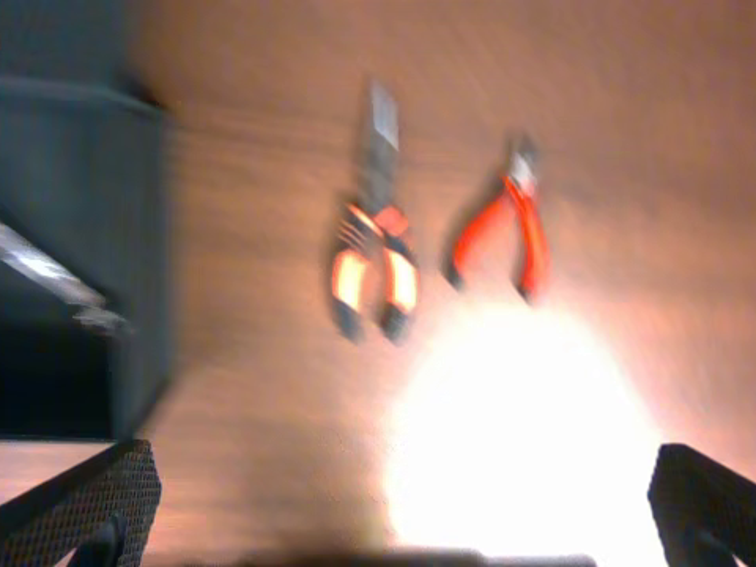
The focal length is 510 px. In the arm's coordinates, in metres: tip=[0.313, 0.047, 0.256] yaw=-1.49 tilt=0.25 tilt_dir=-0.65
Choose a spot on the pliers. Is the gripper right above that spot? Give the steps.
Pliers: at (374, 222)
Where the gripper would land: (340, 239)
Error right in the image ~ 0.022 m
Error up in the image ~ 0.012 m
Image right, in the arm's axes = (cos(yaw), sin(yaw)) = (cos(-1.49), sin(-1.49)) = (0.081, -0.997)
Image up, in the arm's axes = (-sin(yaw), cos(yaw)) = (0.997, 0.081)
Move = error right * image right + error up * image up = 0.022 * (0.081, -0.997) + 0.012 * (0.997, 0.081) = (0.014, -0.021) m
Goal = tip + move = (0.313, 0.047) + (0.014, -0.021) = (0.327, 0.026) m
Distance to move = sqrt(0.014**2 + (-0.021)**2) = 0.025 m
Lined up (within 0.02 m)? 0.025 >= 0.02, so no
